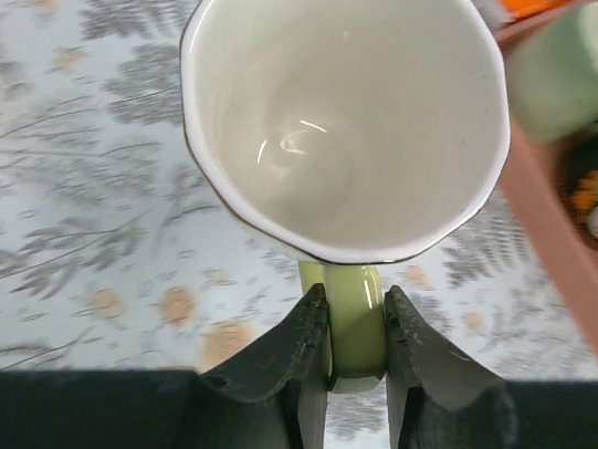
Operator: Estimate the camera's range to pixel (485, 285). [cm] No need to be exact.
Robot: roughly 36 centimeters
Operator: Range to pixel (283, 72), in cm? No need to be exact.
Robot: roughly 14 centimeters
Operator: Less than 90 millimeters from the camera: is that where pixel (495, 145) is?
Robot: no
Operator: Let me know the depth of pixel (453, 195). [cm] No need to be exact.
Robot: roughly 13 centimeters
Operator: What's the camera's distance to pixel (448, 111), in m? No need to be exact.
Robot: roughly 0.13 meters
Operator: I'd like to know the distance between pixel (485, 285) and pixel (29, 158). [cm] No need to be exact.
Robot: roughly 32 centimeters
